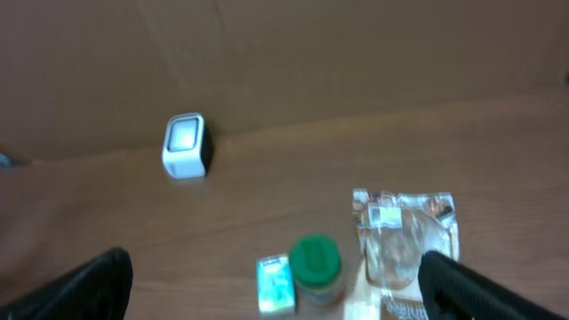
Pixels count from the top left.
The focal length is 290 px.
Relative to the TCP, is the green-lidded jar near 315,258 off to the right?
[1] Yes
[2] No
[1] Yes
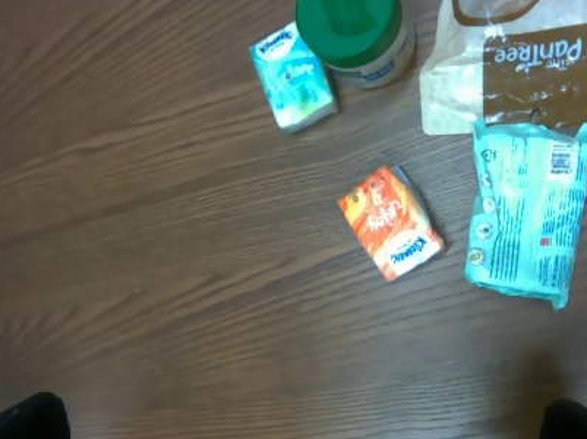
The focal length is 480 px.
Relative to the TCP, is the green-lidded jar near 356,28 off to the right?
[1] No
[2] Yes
[2] Yes
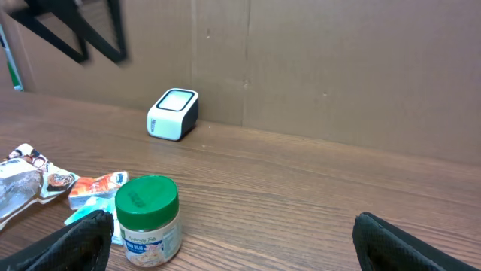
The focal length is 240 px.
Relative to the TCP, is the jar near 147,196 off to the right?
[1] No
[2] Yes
[1] No
